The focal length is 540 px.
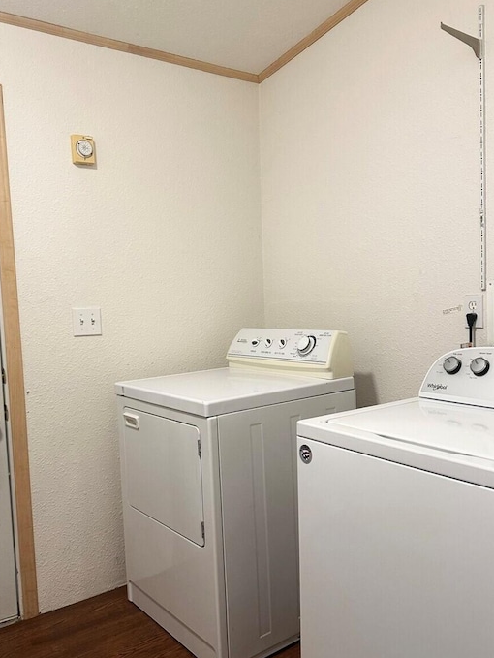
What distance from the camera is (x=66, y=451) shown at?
2.19m

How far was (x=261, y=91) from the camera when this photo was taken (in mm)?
2713

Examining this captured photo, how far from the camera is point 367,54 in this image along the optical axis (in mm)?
2089

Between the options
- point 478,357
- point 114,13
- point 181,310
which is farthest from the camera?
point 181,310

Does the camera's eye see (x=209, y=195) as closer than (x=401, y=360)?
No

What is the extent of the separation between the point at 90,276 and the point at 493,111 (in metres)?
1.58

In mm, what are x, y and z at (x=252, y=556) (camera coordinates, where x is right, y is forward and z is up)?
(17, 1733, -744)

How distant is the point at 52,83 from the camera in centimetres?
217

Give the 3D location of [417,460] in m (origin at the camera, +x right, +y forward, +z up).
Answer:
(0.33, 1.04, -0.26)

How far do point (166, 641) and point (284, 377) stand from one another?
3.46 feet

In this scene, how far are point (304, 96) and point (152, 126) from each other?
683mm

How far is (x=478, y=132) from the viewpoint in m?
1.71

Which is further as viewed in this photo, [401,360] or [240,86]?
[240,86]

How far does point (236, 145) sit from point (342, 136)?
63 centimetres

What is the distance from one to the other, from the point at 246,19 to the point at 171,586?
219 centimetres

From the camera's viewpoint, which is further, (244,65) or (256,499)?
(244,65)

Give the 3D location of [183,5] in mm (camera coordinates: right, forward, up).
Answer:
(-238, 2075, 1211)

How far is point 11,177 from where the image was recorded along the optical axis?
2079 mm

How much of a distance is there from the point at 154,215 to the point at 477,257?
4.48 feet

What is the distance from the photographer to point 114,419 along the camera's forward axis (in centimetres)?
230

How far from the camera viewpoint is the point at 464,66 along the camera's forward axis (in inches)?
68.5

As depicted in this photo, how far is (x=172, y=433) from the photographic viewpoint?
1819 mm

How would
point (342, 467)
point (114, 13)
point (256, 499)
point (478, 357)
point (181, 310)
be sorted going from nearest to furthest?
1. point (342, 467)
2. point (478, 357)
3. point (256, 499)
4. point (114, 13)
5. point (181, 310)
